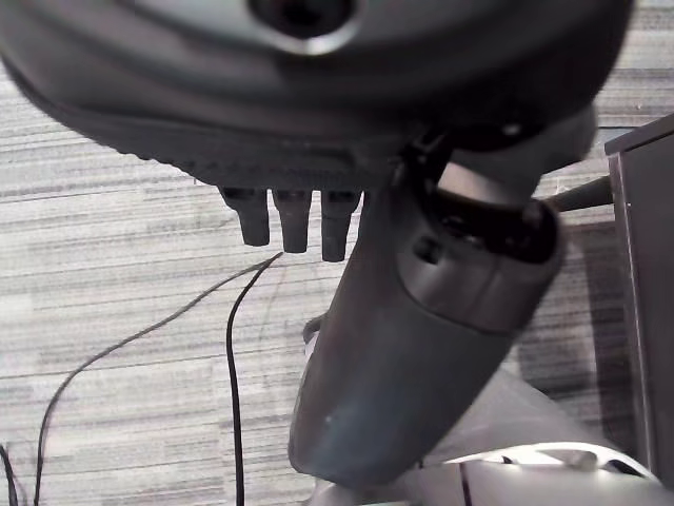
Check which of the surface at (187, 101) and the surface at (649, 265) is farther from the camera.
the surface at (649, 265)
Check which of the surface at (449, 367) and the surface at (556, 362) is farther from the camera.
the surface at (556, 362)
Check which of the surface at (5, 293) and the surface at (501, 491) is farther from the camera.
the surface at (5, 293)
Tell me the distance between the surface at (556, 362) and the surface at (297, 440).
27 inches
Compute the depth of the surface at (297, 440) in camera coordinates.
5 inches
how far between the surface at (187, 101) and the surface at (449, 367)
3 inches
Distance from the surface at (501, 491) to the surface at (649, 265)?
14 inches
